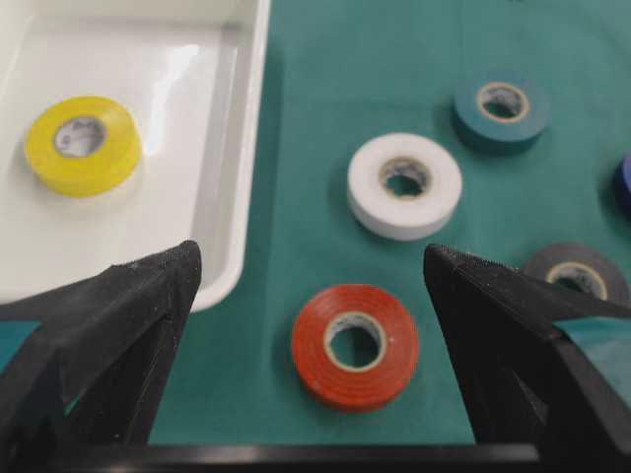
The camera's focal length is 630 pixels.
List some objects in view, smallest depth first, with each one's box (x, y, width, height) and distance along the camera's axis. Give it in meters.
red tape roll: [292, 285, 128, 127], 0.374 m
black tape roll: [524, 242, 105, 63], 0.391 m
white tape roll: [348, 133, 114, 107], 0.439 m
yellow tape roll: [25, 97, 116, 100], 0.439 m
blue tape roll: [455, 72, 95, 82], 0.472 m
white plastic tray: [0, 0, 269, 310], 0.488 m

